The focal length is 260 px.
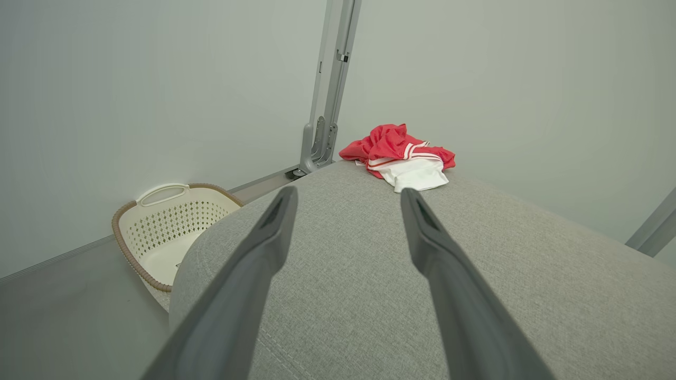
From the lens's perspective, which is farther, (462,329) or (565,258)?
(565,258)

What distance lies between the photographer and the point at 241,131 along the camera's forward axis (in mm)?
743

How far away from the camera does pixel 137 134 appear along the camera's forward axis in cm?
53.6

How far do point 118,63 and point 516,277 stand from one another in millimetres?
705

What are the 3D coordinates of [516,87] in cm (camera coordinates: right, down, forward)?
(47.7, -24.8, 67.1)

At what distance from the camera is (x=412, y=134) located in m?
0.876

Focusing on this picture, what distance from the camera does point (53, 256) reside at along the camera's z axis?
1.680ft

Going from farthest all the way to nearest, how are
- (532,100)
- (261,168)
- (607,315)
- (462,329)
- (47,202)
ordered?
(261,168)
(532,100)
(47,202)
(607,315)
(462,329)

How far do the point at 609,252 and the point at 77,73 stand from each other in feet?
2.899

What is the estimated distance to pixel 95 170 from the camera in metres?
0.506

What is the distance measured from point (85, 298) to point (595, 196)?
119.0 cm

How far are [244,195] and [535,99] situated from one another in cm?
88.1

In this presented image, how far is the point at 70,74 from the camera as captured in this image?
0.415m

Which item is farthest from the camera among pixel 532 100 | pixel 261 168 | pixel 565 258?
pixel 261 168

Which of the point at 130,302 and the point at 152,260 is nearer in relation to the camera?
the point at 130,302

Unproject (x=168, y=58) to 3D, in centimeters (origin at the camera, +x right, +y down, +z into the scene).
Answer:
(-34.5, -25.2, 51.9)

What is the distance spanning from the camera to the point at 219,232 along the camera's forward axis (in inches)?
11.59

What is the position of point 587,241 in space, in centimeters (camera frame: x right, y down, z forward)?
(36.1, 8.9, 35.6)

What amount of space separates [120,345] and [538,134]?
1040 mm

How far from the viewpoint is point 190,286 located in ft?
0.816

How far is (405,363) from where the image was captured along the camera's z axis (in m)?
0.198

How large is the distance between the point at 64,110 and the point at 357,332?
596 mm

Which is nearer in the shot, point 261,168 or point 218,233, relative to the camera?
point 218,233
